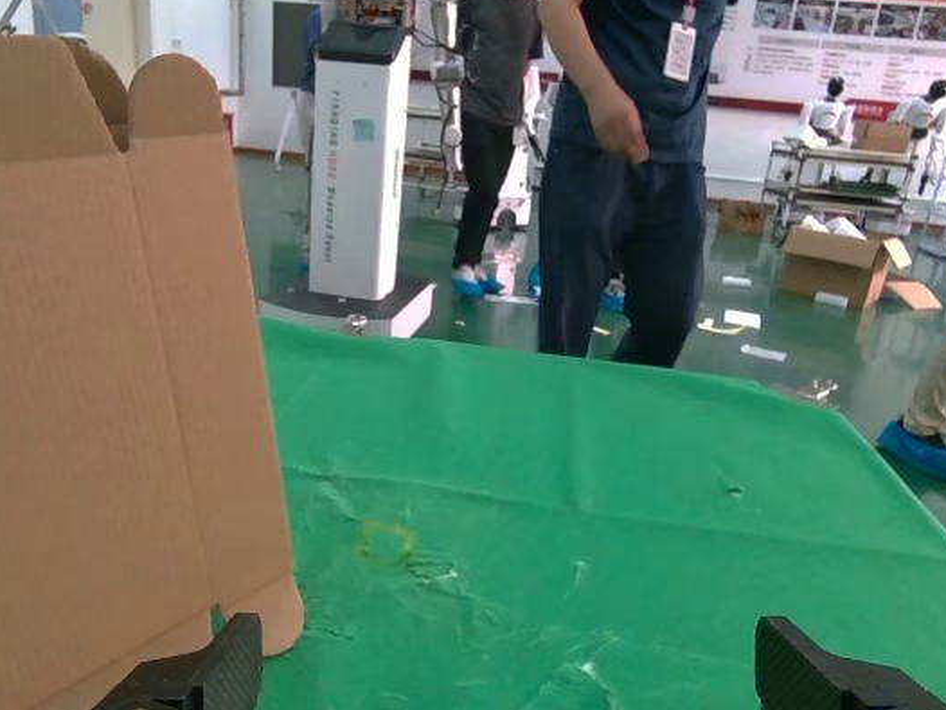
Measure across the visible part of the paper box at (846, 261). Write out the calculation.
True size ≈ 31.0 cm
Edge pixels: (843, 296), (849, 238)
Size in the image = √((849 - 843)² + (296 - 238)²) = 58 px
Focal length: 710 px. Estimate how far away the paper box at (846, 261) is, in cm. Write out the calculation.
Distance = focal length · true size / size in the image = 710 · 31.0 / 58 = 379.5 cm
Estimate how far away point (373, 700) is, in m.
0.35
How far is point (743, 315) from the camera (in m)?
3.47
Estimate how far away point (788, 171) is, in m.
5.05
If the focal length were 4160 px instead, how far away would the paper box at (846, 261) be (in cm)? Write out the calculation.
Distance = focal length · true size / size in the image = 4160 · 31.0 / 58 = 2223.4 cm
